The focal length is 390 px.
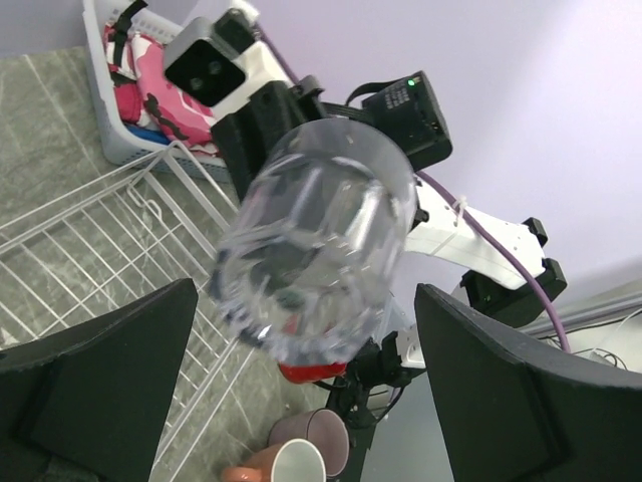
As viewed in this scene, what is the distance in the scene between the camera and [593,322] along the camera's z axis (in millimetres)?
864

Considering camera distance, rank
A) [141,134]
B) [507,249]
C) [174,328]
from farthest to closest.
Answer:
[141,134]
[507,249]
[174,328]

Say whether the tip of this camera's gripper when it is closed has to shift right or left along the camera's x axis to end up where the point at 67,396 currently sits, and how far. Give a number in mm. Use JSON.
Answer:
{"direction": "left", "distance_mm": 42}

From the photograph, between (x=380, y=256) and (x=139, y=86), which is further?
(x=139, y=86)

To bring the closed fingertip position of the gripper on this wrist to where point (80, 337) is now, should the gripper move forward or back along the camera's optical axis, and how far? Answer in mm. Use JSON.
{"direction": "back", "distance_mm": 61}

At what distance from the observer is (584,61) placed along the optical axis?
0.66 meters

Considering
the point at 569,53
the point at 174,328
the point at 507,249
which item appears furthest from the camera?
the point at 569,53

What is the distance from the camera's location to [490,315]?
0.48 m

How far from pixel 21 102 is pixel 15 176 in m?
0.11

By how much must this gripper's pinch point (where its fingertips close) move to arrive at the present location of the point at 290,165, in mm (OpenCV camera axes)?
(-6, -50, 14)

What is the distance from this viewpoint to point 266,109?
0.755 feet

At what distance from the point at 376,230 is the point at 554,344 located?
0.94 meters

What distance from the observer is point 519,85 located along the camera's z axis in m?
0.70

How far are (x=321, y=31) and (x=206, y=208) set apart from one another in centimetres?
43.3

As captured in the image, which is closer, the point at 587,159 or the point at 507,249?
the point at 507,249

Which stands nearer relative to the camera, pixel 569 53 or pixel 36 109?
pixel 36 109

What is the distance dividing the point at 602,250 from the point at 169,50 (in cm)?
90.8

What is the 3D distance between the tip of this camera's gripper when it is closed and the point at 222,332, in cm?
47.8

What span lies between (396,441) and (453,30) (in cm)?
78.7

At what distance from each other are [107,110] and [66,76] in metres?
0.17

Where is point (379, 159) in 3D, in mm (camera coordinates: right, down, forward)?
(26, -36, 170)

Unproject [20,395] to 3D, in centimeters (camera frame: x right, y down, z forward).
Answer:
(-4.9, 2.5, 6.3)

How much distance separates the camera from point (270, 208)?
5.79 inches

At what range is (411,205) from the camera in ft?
0.59

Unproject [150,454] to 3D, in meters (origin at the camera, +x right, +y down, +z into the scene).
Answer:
(-0.049, 0.061, 0.112)

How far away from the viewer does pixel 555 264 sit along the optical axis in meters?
0.43

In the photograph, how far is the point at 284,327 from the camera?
14.7cm
